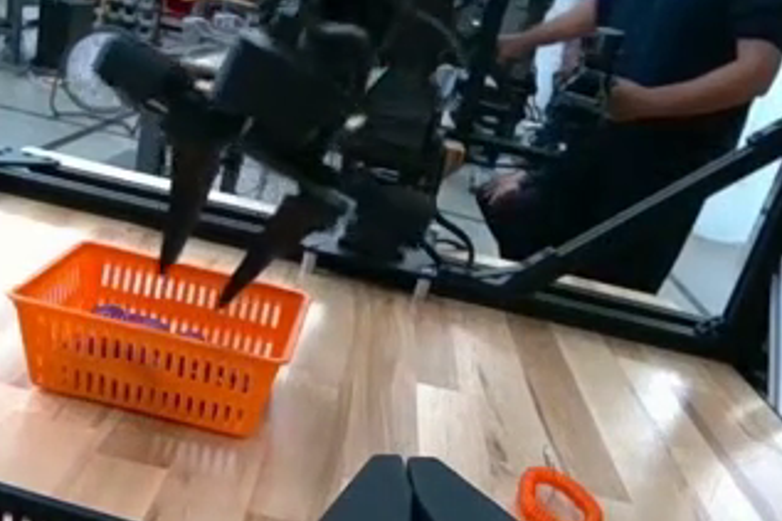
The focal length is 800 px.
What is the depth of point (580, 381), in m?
0.650
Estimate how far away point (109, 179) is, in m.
0.797
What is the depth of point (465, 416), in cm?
54.4
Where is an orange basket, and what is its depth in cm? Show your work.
Location: (186, 374)
Edge pixels: (16, 303), (280, 367)
Size in the image = √((280 - 16)² + (367 - 303)²) = 272 px
True size ≈ 14.2 cm
Depth = focal length · true size / size in the image = 800 · 14.2 / 272 = 41.8 cm
